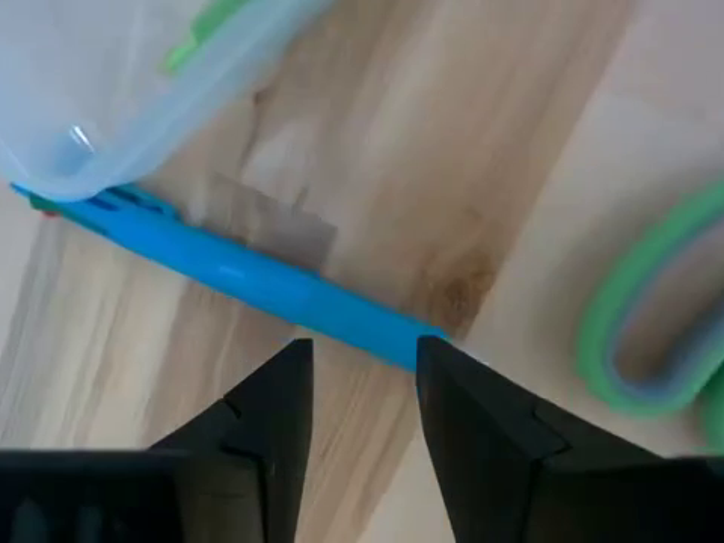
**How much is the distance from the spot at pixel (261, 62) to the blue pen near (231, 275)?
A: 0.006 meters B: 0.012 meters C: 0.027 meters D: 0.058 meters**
D

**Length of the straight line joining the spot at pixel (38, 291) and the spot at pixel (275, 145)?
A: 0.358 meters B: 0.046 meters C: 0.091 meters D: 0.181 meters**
C

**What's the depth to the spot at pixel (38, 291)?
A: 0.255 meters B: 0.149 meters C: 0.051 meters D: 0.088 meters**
B

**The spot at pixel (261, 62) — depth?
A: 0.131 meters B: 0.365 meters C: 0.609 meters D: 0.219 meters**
A

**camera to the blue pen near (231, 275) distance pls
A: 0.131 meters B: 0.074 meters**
A

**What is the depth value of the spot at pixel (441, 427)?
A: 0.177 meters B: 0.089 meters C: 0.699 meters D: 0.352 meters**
B

